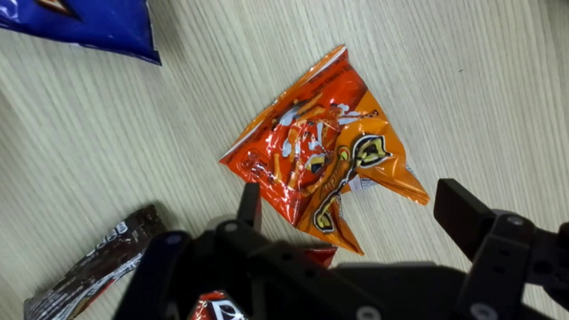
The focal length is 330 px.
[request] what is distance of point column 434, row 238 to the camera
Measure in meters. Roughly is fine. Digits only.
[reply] 0.29
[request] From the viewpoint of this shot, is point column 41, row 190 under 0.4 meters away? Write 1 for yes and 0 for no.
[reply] 1
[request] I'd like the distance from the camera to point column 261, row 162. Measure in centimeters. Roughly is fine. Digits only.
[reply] 23
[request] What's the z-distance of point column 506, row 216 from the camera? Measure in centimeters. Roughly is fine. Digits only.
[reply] 12
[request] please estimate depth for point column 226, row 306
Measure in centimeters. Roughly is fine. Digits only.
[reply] 23
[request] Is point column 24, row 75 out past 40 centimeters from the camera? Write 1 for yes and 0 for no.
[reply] 0
